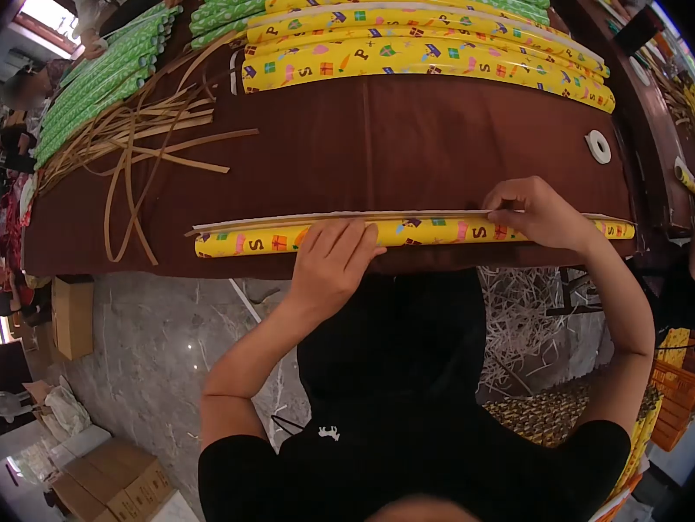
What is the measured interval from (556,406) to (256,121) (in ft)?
3.242

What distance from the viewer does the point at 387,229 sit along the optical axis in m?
0.290

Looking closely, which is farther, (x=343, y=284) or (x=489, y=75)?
(x=489, y=75)

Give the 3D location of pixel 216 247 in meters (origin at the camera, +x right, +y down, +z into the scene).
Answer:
(-0.165, -0.017, 0.308)

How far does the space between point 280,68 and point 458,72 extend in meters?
0.255

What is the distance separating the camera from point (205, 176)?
0.330m

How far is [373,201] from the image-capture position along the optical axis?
0.318 metres

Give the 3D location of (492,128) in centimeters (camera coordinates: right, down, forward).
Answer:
(21.1, -18.9, 30.8)

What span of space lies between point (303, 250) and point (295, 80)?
0.244 m

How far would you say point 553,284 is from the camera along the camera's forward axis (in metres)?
1.004

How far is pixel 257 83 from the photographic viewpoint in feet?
0.989

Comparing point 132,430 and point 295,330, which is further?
point 132,430

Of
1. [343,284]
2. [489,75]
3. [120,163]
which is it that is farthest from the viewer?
[120,163]

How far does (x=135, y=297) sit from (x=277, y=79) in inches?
60.61

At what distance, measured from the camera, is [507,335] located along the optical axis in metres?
0.992

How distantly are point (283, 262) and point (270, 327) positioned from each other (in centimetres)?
8.0

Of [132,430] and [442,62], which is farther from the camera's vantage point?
[132,430]

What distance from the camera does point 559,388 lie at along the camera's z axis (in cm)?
59.2

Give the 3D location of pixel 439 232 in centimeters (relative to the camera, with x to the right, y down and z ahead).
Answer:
(10.4, -3.2, 28.7)

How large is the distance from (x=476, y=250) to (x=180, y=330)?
1.388 m

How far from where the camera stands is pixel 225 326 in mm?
1163

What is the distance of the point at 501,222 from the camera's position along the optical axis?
10.34 inches

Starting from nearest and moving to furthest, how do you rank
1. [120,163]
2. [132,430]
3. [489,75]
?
[489,75] → [120,163] → [132,430]
